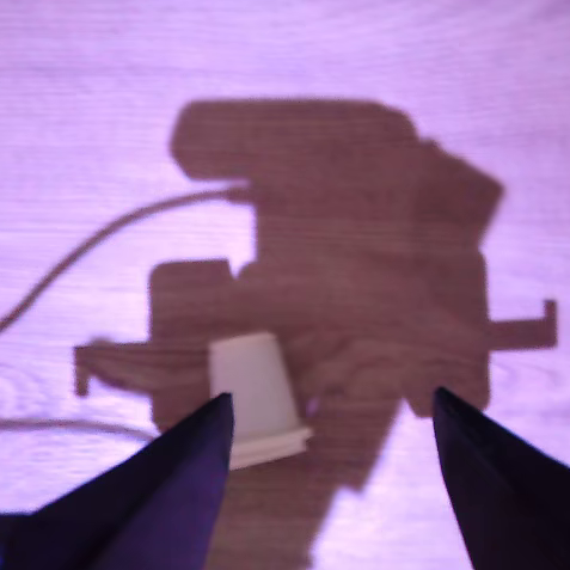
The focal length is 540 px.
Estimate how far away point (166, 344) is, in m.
0.21
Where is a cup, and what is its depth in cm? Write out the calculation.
Location: (249, 369)
Opposite edges: (241, 336), (273, 459)
Size in pixels = sqrt((273 - 241)**2 + (459 - 336)**2) = 127 px
Physical size ~ 4.8 cm
Depth = focal length * physical size / size in pixels = 540 * 4.8 / 127 = 20.4 cm
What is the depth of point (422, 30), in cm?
22.0
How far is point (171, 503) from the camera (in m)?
0.09
